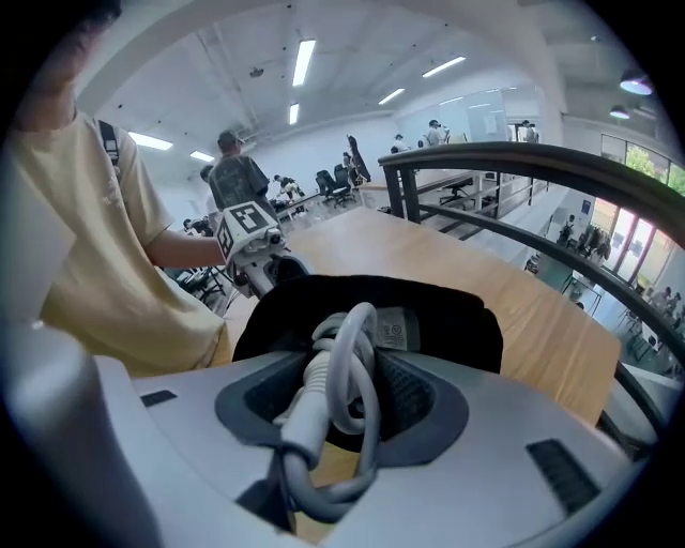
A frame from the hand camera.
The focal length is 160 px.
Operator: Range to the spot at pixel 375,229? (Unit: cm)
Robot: Around 65.7 centimeters.
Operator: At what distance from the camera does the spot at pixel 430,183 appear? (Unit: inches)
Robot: The depth is 38.0 inches.
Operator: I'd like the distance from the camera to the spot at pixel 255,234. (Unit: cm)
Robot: 22.5 centimeters from the camera.
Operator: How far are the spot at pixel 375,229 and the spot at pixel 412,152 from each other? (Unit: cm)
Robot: ~35.1 centimeters
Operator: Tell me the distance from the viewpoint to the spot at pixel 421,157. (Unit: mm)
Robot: 497 millimeters.
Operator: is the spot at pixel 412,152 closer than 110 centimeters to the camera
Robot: yes
